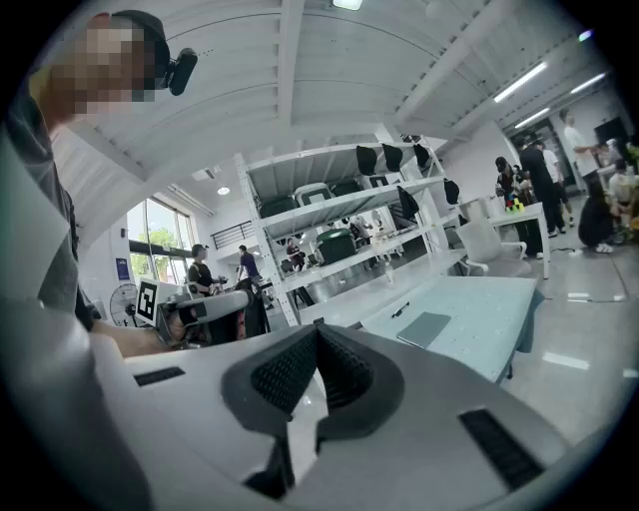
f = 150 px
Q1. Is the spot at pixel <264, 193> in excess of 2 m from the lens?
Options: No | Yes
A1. No

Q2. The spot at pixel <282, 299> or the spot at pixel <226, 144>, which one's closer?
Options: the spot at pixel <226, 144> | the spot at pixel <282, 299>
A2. the spot at pixel <282, 299>

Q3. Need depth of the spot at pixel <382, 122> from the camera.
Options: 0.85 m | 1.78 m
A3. 1.78 m

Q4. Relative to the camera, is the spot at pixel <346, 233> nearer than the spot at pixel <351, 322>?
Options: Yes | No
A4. No

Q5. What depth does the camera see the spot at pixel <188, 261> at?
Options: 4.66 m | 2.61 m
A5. 4.66 m

